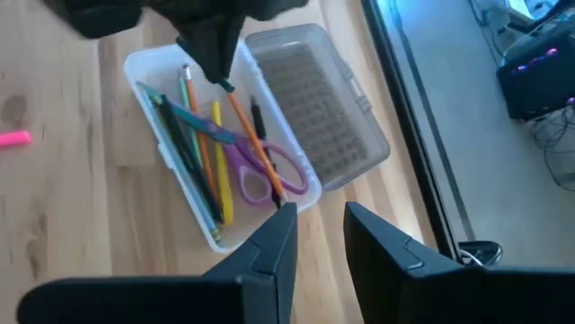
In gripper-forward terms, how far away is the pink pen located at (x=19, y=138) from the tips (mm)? approx. 141 mm
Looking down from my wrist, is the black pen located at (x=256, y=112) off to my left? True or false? true
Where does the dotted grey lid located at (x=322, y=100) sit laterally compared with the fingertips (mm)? right 30 mm
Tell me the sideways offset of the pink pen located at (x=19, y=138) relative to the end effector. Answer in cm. left 24.4 cm
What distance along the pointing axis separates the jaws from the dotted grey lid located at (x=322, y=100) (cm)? approx. 31.6 cm
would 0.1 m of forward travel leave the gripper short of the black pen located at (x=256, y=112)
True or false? true
